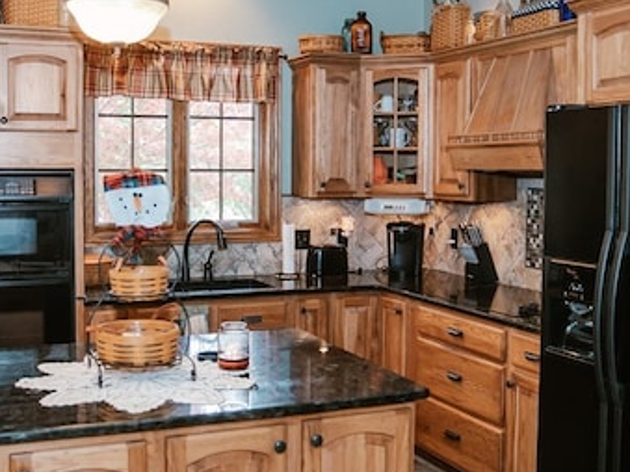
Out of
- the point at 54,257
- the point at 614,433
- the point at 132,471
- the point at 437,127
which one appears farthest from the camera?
the point at 437,127

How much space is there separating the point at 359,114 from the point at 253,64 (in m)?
0.71

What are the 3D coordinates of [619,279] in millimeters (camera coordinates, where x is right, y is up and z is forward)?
(1016, -145, 2901)

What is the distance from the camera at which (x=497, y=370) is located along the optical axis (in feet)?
13.0

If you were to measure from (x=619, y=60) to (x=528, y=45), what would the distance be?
107 centimetres

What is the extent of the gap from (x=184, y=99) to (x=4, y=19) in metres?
1.16

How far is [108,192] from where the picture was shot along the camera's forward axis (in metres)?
2.43

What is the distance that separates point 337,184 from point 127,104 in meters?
1.33

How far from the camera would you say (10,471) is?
2.13 m

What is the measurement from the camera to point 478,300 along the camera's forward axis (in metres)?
4.32

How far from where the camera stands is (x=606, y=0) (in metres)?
3.19

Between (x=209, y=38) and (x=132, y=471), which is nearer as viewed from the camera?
(x=132, y=471)

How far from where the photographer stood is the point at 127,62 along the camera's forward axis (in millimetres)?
4779

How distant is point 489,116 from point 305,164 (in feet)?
3.99

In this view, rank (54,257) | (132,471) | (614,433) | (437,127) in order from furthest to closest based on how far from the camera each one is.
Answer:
(437,127), (54,257), (614,433), (132,471)

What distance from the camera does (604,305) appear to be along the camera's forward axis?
2929 millimetres

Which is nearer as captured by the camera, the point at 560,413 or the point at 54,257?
the point at 560,413

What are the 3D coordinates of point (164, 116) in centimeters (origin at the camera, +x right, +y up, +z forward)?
(-90, 72, 505)

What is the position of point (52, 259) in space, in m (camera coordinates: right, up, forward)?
(-1.30, -0.12, 4.18)

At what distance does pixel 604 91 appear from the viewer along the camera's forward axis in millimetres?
3230

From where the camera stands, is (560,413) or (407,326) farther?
(407,326)

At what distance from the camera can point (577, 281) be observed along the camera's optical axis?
10.3 ft

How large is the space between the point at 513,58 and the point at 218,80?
1.74 meters
